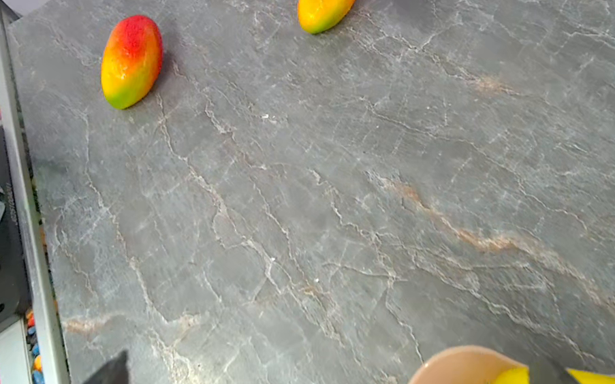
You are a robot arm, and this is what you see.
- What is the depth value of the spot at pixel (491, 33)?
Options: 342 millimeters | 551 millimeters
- 342 millimeters
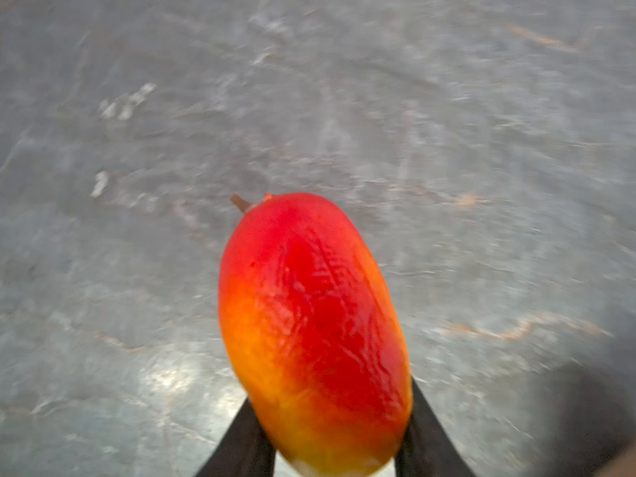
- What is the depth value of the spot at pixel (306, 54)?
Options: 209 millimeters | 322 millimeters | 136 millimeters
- 209 millimeters
